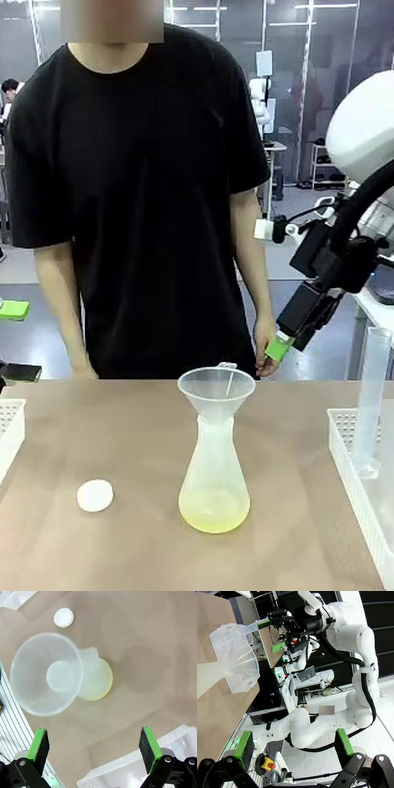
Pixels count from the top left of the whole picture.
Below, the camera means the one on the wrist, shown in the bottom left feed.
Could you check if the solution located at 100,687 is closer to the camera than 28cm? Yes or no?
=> No.
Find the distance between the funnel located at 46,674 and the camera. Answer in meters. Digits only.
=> 0.240
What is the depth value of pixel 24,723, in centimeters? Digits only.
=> 63.0
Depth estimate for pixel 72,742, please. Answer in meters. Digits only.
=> 0.420
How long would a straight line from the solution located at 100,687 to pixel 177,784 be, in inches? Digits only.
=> 11.9
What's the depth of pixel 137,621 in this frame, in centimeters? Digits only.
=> 36.2
